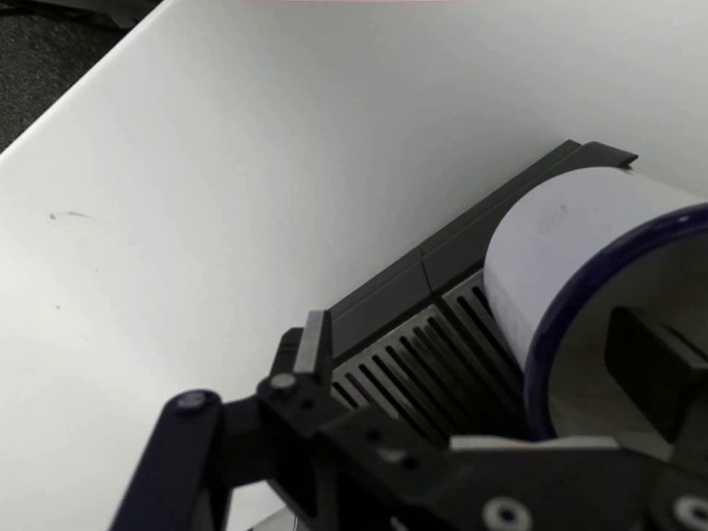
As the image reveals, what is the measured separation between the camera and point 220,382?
31.8 cm

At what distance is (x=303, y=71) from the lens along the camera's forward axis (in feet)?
0.825

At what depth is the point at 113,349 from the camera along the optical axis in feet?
1.019

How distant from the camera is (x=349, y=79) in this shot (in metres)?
0.253

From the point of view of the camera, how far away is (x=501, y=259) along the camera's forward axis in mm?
184

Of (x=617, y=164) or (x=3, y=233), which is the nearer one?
(x=617, y=164)

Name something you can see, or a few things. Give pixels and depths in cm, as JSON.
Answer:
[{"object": "cup", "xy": [567, 235], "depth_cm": 14.7}]

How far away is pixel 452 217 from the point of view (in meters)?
0.277

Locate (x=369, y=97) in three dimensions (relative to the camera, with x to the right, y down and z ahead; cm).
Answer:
(0.8, -8.5, 25.6)

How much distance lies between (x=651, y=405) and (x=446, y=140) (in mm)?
168

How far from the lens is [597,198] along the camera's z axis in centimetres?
15.4

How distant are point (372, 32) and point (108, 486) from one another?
334mm

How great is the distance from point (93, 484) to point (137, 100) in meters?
0.259

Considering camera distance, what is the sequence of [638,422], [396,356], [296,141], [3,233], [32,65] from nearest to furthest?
[638,422] < [396,356] < [296,141] < [3,233] < [32,65]

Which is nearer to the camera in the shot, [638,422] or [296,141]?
[638,422]

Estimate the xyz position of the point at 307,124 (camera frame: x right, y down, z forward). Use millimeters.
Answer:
(-24, -73, 261)

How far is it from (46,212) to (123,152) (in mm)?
57

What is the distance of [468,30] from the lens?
0.243m
